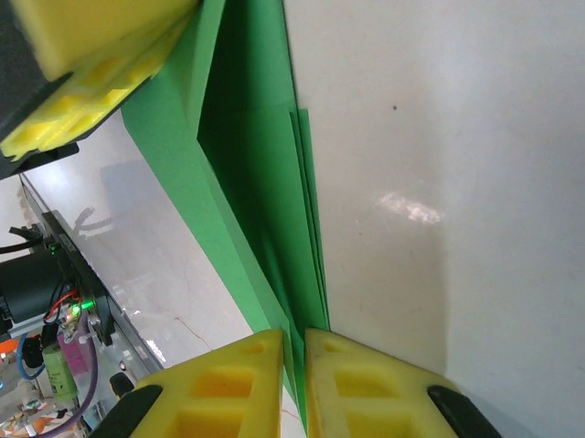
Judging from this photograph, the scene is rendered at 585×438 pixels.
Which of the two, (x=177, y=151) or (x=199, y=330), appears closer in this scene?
(x=177, y=151)

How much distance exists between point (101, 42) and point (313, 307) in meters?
0.070

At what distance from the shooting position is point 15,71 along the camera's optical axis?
63mm

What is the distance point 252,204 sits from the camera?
0.089 m

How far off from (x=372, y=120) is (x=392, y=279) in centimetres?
3.0

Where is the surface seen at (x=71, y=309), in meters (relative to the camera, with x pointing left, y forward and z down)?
(0.223, 0.363, 0.093)

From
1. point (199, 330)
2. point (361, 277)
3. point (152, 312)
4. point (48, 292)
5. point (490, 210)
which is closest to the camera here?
point (490, 210)

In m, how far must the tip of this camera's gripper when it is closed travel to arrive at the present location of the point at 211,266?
0.048

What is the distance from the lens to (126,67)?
0.082 m

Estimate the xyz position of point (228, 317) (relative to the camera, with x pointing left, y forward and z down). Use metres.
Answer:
(0.022, 0.130, 0.036)

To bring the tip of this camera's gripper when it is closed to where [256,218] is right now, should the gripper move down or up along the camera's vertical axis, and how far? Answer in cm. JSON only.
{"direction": "up", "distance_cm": 3.4}

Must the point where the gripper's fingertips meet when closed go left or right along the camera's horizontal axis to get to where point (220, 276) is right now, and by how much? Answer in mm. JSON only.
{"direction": "left", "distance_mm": 25}

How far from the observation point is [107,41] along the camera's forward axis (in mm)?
65

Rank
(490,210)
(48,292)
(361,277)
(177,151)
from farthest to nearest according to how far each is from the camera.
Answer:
(48,292) > (177,151) > (361,277) > (490,210)

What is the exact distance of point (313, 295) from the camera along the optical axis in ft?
0.277

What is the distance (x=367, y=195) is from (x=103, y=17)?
5.8cm

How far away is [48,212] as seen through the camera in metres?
0.437

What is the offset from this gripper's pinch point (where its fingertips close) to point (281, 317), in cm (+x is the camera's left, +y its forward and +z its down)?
(0.4, 0.1, -0.8)

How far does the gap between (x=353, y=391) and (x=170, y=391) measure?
0.035 meters

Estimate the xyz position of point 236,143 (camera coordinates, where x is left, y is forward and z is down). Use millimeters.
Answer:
(13, 86, -18)

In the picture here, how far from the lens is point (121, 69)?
80mm

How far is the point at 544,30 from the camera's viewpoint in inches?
1.60

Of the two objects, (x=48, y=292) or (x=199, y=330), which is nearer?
(x=199, y=330)

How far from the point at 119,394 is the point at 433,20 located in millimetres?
339

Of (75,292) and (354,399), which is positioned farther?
(75,292)

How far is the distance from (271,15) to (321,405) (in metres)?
0.070

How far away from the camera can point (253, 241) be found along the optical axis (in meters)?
0.094
